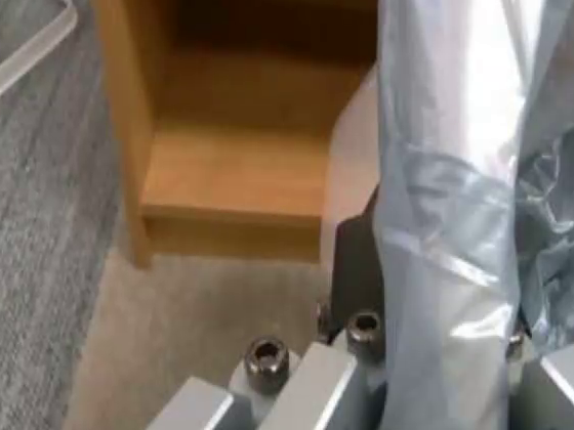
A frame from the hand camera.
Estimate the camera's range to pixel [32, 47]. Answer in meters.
It's 0.671 meters away.
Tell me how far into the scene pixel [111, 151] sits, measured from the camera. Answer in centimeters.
Roughly 60.5 centimeters from the viewpoint.
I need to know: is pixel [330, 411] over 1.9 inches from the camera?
Yes
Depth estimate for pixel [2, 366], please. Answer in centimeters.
46.4 centimeters or so.
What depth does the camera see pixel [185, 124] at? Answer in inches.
Its depth is about 20.9 inches.
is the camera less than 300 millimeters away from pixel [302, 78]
No
